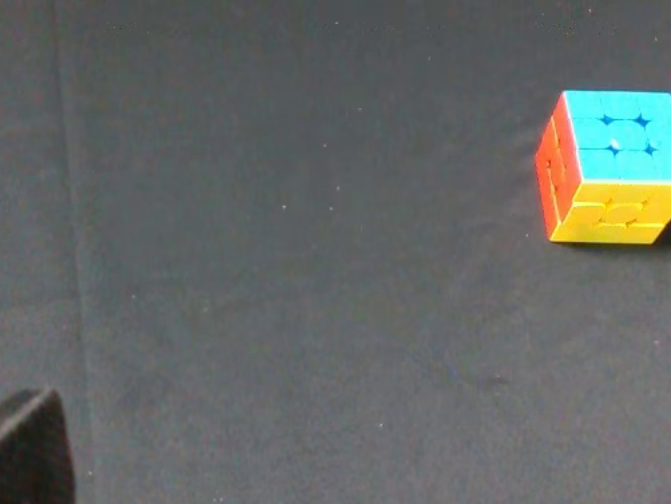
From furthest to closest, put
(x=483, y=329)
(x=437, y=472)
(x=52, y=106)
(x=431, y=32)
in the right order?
(x=431, y=32) → (x=52, y=106) → (x=483, y=329) → (x=437, y=472)

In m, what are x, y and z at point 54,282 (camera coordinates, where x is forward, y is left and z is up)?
(0.383, 0.130, -0.014)

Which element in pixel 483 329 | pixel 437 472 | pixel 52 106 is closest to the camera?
pixel 437 472

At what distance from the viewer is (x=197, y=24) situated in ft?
1.556

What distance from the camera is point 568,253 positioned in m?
0.412

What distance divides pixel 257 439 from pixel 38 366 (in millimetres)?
101

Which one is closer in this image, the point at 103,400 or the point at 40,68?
the point at 103,400

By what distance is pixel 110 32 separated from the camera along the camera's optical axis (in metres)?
0.466

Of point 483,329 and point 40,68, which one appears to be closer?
point 483,329

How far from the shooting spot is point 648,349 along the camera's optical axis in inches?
15.25

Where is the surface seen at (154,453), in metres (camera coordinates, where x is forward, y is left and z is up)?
(0.346, 0.075, -0.084)

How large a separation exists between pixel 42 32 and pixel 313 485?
0.294 metres

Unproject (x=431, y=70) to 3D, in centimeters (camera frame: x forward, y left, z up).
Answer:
(47.0, -5.6, 10.6)

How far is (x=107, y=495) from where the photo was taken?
1.104 ft

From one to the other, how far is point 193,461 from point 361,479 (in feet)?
0.233

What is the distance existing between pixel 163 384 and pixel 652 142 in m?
0.253

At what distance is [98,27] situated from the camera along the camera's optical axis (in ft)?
1.533

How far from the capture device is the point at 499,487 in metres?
0.349

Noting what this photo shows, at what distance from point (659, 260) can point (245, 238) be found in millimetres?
212

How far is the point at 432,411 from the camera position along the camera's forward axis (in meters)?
0.364

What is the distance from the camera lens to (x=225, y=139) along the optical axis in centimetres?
43.3

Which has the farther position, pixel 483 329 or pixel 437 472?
pixel 483 329

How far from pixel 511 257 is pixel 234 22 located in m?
0.214
